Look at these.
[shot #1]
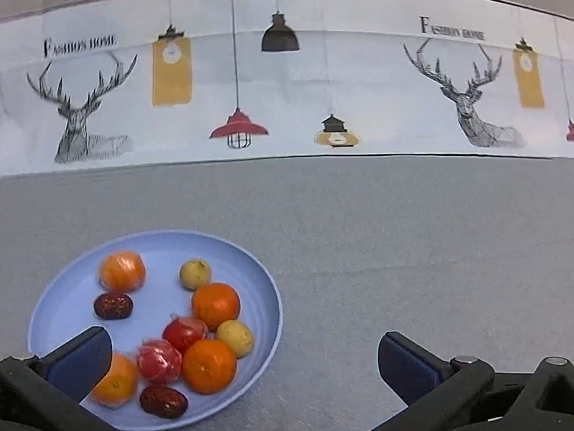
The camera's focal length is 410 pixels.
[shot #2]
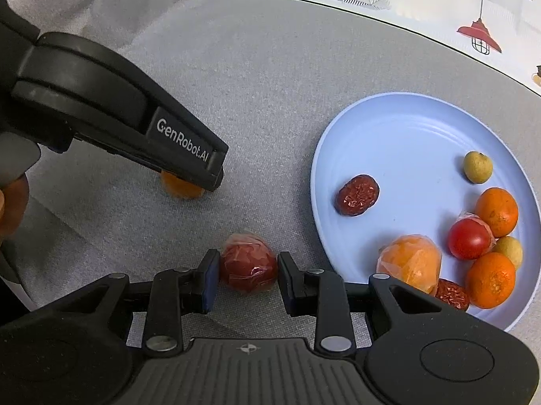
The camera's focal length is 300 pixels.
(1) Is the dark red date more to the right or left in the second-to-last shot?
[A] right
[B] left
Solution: B
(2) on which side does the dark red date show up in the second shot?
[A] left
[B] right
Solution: B
